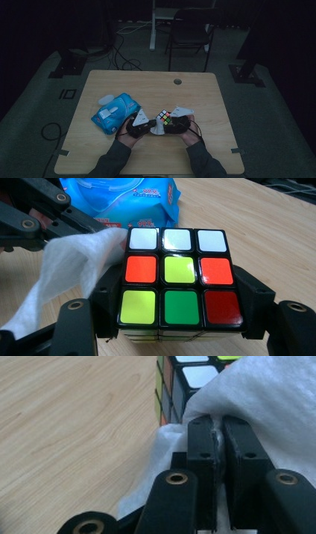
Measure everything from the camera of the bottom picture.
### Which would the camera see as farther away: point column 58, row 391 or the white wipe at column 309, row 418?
point column 58, row 391

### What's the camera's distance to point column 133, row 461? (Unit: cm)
about 23.2 centimetres

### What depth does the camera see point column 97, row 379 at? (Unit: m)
about 0.311 metres

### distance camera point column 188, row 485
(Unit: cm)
about 6.8 centimetres

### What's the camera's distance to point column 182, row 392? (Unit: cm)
about 9.3 centimetres

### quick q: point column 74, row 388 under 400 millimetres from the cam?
yep

